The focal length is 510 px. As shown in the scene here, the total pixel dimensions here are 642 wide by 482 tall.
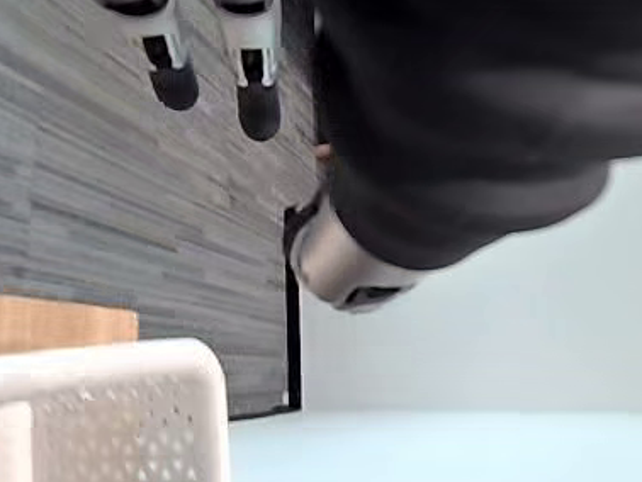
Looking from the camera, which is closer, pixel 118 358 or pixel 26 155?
pixel 118 358

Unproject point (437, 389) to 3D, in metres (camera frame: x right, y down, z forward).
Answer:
(0.300, 0.380, 1.367)

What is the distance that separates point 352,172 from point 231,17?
77 millimetres

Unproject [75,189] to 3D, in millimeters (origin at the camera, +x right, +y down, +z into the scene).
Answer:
(-481, -103, 995)

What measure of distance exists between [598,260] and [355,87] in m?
1.38

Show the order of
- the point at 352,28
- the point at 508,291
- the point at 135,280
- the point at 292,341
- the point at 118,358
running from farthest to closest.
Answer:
1. the point at 292,341
2. the point at 508,291
3. the point at 135,280
4. the point at 118,358
5. the point at 352,28

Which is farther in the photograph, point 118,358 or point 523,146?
point 118,358

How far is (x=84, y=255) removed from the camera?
1001 millimetres

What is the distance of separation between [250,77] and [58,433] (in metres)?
0.27

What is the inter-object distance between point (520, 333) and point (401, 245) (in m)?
1.34

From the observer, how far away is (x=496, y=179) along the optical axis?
7.3cm

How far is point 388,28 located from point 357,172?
0.03m

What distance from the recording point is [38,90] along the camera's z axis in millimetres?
944

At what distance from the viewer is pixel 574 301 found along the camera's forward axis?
128.6 cm

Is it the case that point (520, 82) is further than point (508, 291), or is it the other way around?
point (508, 291)

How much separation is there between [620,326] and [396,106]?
136.7 cm

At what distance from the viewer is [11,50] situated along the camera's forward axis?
2.958 ft

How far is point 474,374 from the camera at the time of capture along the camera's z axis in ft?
4.40

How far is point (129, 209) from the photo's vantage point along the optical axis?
1.11 m

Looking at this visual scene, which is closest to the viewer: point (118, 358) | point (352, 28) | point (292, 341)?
point (352, 28)

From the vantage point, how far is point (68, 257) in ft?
3.20

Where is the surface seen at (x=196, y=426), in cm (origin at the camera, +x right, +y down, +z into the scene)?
(-6.9, 10.2, 29.3)

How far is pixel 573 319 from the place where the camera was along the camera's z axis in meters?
1.28
